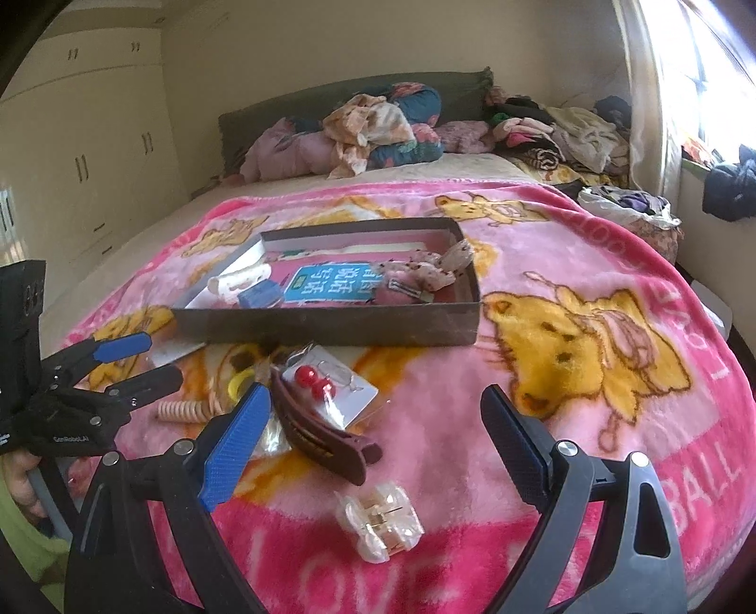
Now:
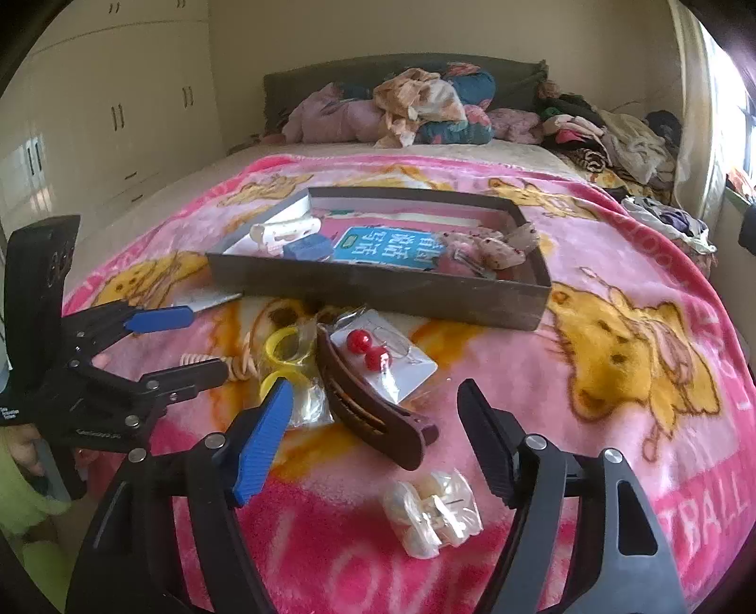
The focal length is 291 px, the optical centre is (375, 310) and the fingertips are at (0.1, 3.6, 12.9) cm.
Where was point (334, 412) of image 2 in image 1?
[290, 440]
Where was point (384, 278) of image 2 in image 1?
[327, 316]
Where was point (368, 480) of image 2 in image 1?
[324, 497]
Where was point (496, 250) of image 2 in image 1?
[428, 273]
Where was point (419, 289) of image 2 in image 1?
[360, 321]
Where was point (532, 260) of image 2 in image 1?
[469, 276]
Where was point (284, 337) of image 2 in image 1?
[244, 379]
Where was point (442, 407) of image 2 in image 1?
[386, 427]
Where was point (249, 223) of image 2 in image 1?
[209, 274]
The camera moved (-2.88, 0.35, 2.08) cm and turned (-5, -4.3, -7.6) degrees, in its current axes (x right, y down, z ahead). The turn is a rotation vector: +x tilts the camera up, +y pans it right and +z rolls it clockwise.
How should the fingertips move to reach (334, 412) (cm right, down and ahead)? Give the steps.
In image 1: (290, 440)
Lens distortion: too large to triangulate
Estimated depth ~ 16.7 cm
Right of the camera ~ -2.5 cm
Down from the camera ~ 6.2 cm
From the fingertips = (right, down, depth) - fingertips = (-2.5, 6.2, 16.7) - (0.1, 3.6, 12.9) = (-2.6, 2.6, 3.8) cm
Between the fingers? no
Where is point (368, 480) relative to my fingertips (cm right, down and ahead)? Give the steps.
In image 1: (324, 497)
Lens distortion: too large to triangulate
Estimated depth ~ 13.6 cm
Right of the camera ~ -0.4 cm
Down from the camera ~ 9.1 cm
From the fingertips = (right, down, depth) - fingertips = (-0.4, 9.1, 13.6) - (0.1, 3.6, 12.9) = (-0.5, 5.5, 0.7) cm
Between the fingers? no
